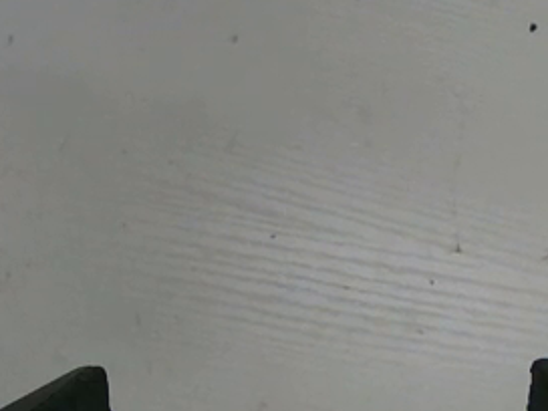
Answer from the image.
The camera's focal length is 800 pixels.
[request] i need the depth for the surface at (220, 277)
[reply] 308 millimeters.
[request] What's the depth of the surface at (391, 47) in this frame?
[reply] 338 millimeters.
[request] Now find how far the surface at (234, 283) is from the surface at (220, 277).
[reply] 6 millimeters.
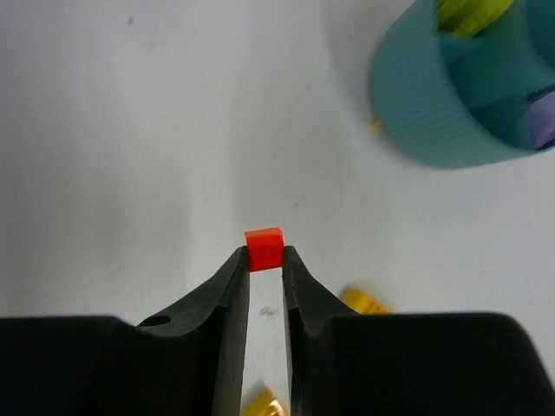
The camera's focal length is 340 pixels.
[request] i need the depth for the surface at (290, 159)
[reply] 284 millimeters.
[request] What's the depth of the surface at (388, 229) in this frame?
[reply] 309 millimeters.
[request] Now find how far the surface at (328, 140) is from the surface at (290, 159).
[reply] 40 millimeters.
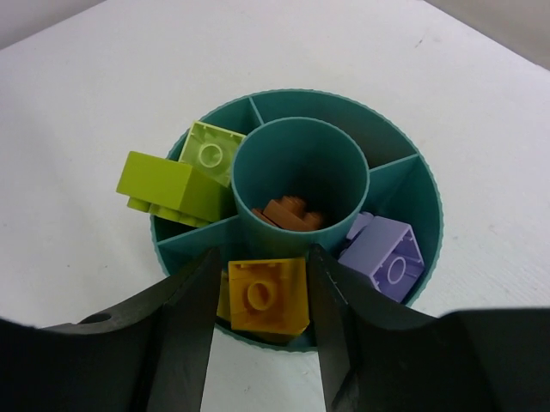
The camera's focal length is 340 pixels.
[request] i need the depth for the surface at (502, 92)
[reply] 335 millimeters.
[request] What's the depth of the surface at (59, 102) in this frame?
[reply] 323 millimeters.
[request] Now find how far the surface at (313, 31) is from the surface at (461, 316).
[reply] 395 millimeters.
